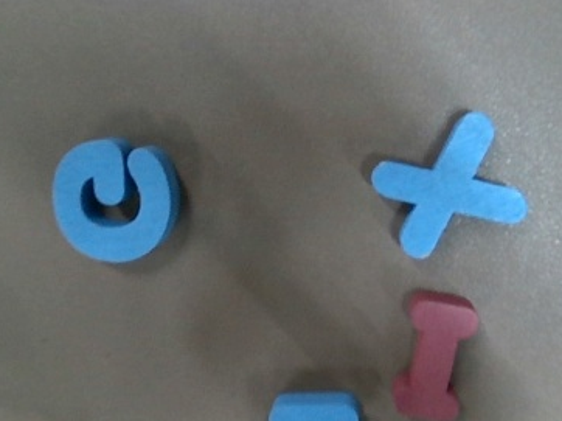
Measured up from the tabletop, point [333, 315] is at 0 centimetres.
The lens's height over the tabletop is 15 centimetres.
